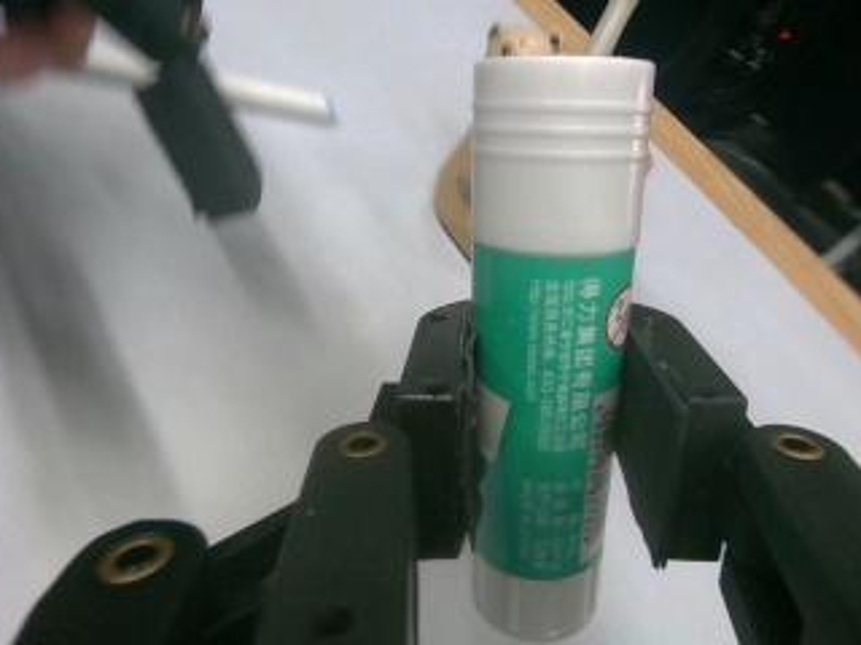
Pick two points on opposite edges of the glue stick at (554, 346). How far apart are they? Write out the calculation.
Physical size ≈ 2.2 cm
Endpoints: (476, 343), (618, 350)
Apparent size = √((618 − 476)² + (350 − 343)²) = 142 px
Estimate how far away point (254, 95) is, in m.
0.290
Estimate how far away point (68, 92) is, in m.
0.260
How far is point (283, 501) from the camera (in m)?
0.193
